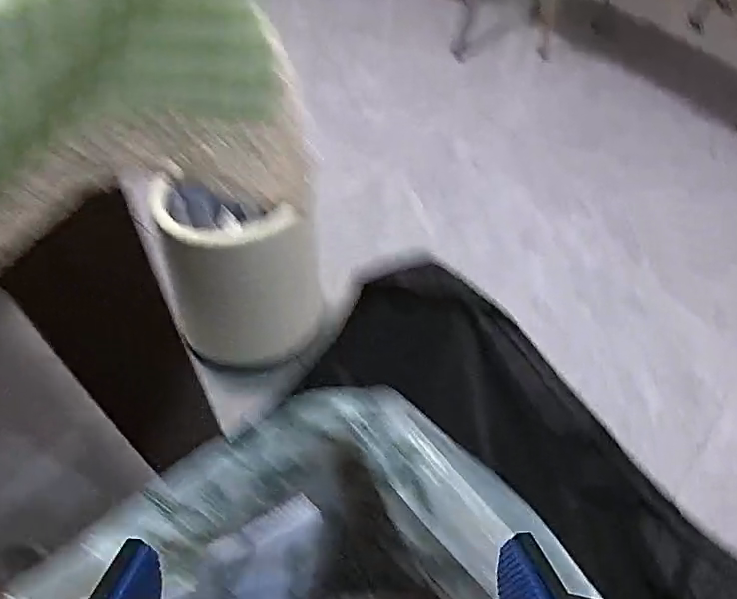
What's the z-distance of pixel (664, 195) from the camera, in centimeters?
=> 128.9 cm
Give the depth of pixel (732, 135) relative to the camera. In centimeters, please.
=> 150.6 cm
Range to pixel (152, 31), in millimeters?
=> 221 mm
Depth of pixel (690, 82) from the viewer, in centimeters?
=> 168.4 cm
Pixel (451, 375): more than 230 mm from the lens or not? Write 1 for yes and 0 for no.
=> 1
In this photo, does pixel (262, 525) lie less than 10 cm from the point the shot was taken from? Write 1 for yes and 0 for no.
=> 0
